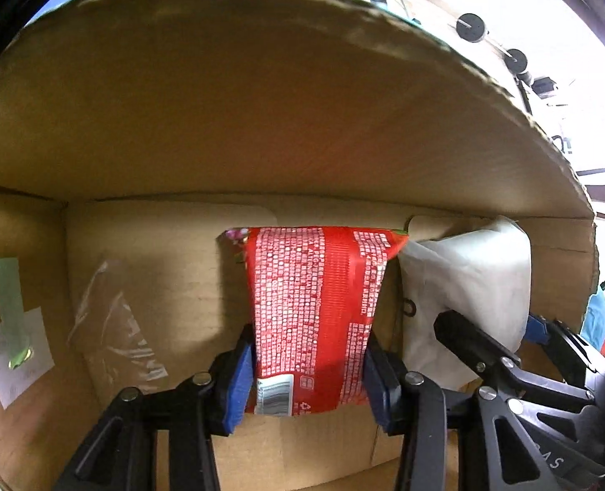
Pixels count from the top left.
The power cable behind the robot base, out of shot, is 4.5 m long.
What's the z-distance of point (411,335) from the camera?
14.5 centimeters

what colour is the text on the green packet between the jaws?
packet is red, text is white

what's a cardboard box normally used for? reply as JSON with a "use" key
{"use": "storing, packing or shipping items"}

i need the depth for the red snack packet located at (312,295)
9.9 centimeters

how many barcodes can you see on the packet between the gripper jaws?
just one

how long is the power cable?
4.5 m

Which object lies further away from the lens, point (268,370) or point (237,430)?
Point (237,430)

